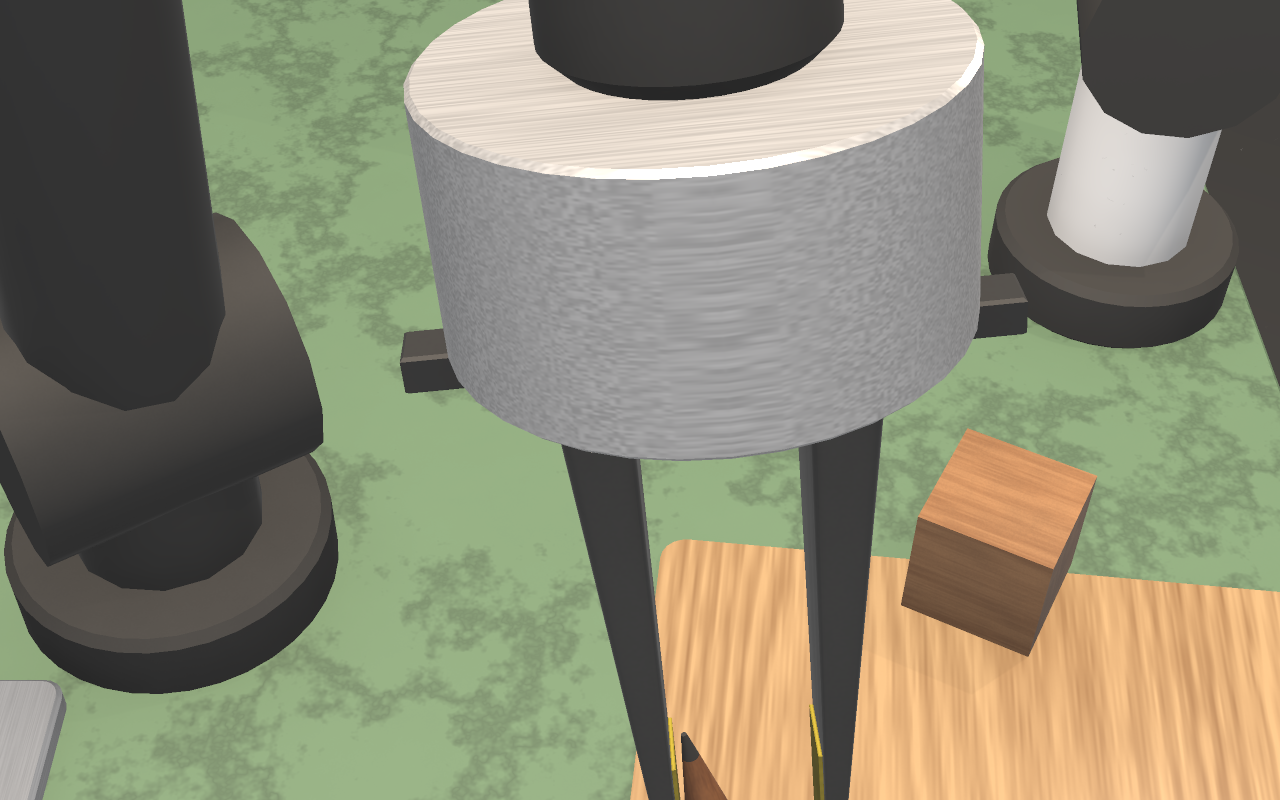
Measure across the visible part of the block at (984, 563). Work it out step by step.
Actual span ~ 8.0 cm
Edges: (958, 628), (1030, 451)
Span in the image = sqrt((1030 - 958)**2 + (628 - 451)**2) = 191 px
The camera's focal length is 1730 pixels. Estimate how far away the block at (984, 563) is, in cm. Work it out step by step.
Distance from the camera = focal length * actual span / span in the image = 1730 * 8.0 / 191 = 72.5 cm
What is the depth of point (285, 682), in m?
0.708
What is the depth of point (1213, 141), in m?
0.811
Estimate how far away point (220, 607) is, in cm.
69.1
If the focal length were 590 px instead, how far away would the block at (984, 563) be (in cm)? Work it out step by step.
Distance from the camera = focal length * actual span / span in the image = 590 * 8.0 / 191 = 24.7 cm
